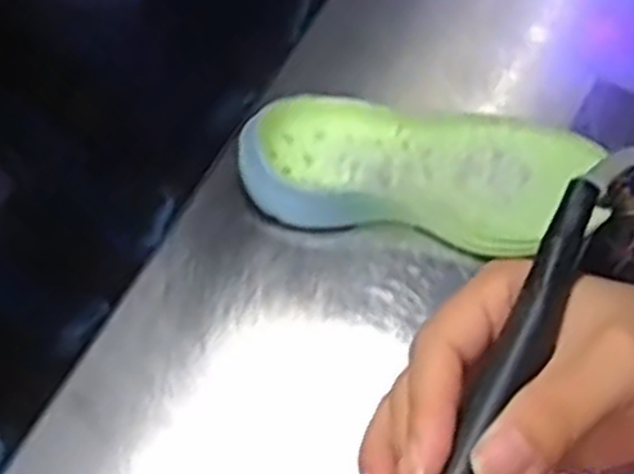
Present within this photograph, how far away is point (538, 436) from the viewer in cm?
23.2

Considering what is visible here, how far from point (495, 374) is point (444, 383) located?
15mm

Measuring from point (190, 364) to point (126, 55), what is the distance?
0.283 meters

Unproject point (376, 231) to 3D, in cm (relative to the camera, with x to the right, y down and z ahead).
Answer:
(3.8, -0.3, 58.2)

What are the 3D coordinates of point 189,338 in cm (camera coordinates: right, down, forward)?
(-7.7, 6.3, 57.0)

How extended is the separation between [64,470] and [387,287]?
0.217m

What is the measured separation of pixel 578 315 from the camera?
25.3cm

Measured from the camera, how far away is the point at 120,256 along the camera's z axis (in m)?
0.660

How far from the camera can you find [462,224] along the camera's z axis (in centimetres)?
56.8

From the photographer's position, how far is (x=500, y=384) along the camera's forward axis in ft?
0.800

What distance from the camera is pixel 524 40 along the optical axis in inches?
25.53

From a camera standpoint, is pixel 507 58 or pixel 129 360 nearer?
pixel 129 360

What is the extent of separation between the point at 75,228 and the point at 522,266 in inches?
18.02

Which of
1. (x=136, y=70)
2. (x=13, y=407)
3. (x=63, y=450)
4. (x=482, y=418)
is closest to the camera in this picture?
(x=482, y=418)

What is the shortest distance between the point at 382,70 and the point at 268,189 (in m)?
0.133

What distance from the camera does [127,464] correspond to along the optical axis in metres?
0.532

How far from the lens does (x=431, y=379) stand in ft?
0.802

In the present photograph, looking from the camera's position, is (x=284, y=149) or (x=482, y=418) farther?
(x=284, y=149)

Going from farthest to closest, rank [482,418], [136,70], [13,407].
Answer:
[136,70]
[13,407]
[482,418]

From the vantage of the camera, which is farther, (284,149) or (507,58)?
(507,58)

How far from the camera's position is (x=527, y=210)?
565 mm

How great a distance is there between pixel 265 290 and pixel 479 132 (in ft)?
0.557

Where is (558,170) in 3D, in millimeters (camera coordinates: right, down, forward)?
(151, -42, 568)
